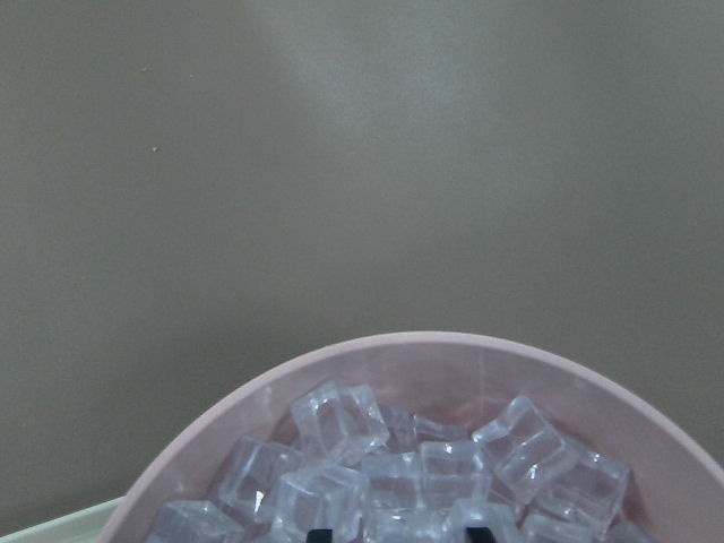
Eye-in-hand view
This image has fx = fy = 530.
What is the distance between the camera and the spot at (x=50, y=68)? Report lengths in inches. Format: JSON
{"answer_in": 12.5}

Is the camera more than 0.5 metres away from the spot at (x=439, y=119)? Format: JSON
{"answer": false}

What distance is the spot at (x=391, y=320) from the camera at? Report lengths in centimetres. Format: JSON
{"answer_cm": 26.6}

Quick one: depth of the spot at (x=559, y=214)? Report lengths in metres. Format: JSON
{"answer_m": 0.288}

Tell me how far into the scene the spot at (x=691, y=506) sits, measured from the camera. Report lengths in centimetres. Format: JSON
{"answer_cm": 16.8}

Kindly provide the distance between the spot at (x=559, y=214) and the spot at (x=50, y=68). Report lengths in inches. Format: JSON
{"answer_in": 12.3}

